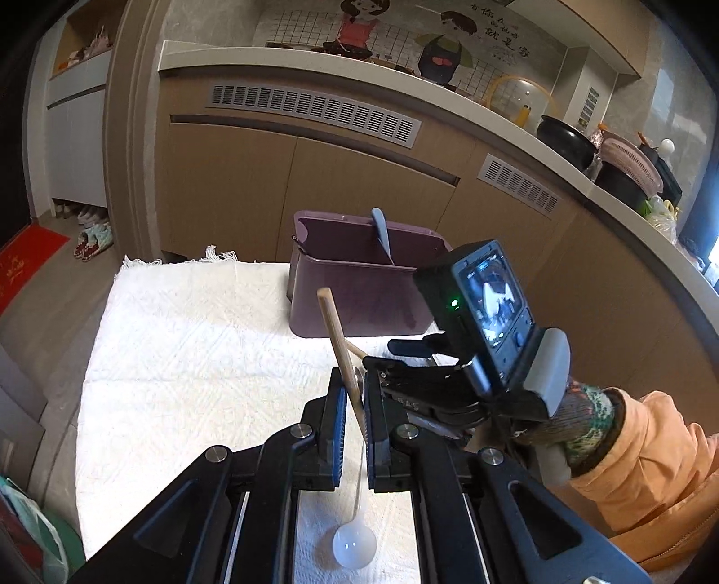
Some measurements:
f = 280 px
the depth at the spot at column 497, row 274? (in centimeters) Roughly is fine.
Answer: about 16 cm
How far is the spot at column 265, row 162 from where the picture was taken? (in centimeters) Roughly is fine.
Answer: about 68 cm
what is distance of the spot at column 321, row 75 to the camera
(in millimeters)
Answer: about 504 mm
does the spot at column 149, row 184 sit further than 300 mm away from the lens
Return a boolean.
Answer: true
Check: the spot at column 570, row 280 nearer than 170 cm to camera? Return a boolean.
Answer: true
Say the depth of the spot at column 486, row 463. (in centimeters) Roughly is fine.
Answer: about 6 cm
